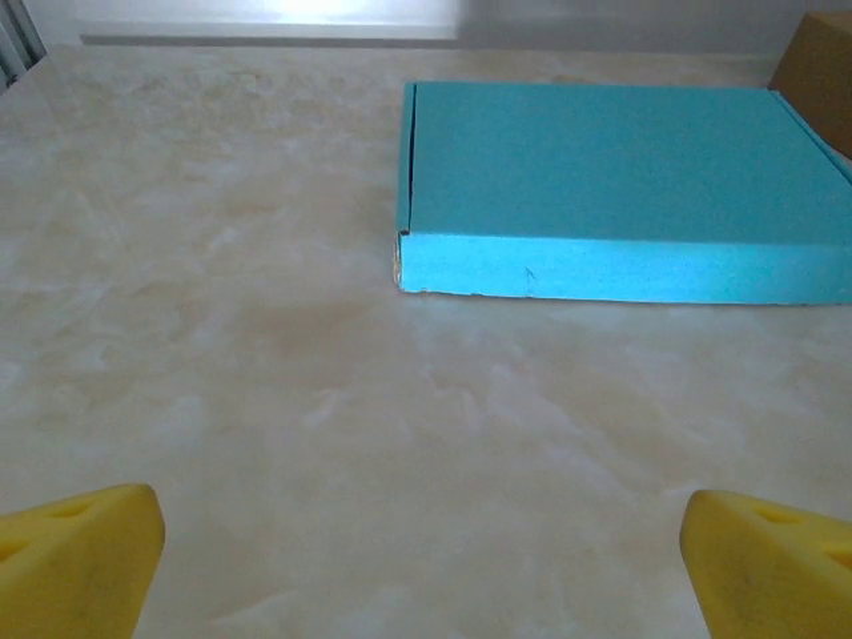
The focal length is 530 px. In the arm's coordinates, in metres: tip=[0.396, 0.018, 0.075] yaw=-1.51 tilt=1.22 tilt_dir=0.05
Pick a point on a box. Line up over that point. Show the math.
Box: pixel (622, 193)
Where the gripper would land: (410, 613)
Offset right in the image: about 0.084 m
Offset up in the image: about 0.150 m
Image right, in the arm's axes = (cos(yaw), sin(yaw)) = (cos(-1.51), sin(-1.51)) = (0.061, -0.998)
Image up, in the arm's axes = (-sin(yaw), cos(yaw)) = (0.998, 0.061)
Move = offset right * image right + offset up * image up = 0.084 * (0.061, -0.998) + 0.150 * (0.998, 0.061) = (0.155, -0.075) m
Target = tip + move = (0.396, 0.018) + (0.155, -0.075) = (0.551, -0.057) m
Distance to move = sqrt(0.155^2 + (-0.075)^2) = 0.172 m
Lined up before moving (within 0.02 m)? 0.172 >= 0.02, so no
